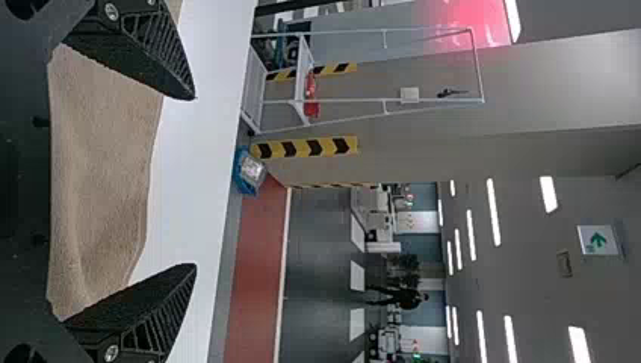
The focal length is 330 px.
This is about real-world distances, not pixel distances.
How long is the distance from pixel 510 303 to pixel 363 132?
4.73 metres

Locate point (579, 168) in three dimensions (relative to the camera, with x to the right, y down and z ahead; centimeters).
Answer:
(187.2, -8.4, 239.3)

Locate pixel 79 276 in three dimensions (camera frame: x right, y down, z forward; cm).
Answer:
(-21.5, 8.4, 28.5)

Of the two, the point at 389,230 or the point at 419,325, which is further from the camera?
the point at 419,325

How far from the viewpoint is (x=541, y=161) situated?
2307 mm

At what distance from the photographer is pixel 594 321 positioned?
289.1 centimetres

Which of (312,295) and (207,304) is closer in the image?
(207,304)

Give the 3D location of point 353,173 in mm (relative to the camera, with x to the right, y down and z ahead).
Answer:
(223, -56, 2667)

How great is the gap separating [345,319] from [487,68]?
4.83m

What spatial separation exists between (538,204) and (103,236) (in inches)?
183.04

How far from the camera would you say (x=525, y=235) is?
14.795ft

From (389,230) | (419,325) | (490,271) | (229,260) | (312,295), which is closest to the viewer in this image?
(229,260)

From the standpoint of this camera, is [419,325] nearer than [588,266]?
No

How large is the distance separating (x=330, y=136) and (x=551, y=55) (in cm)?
151.7

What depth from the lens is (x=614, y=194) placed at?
252.4 centimetres

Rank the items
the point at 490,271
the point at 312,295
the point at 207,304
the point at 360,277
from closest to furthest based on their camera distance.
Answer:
1. the point at 207,304
2. the point at 312,295
3. the point at 490,271
4. the point at 360,277

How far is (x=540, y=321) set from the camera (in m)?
4.07

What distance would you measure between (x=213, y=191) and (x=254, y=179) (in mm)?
1707

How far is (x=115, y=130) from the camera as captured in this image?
34.7cm

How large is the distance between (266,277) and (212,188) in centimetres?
228.6

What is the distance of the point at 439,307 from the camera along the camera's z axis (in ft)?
42.57

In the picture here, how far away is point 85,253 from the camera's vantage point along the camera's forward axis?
30.1cm

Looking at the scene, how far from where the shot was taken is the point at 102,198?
1.057 feet
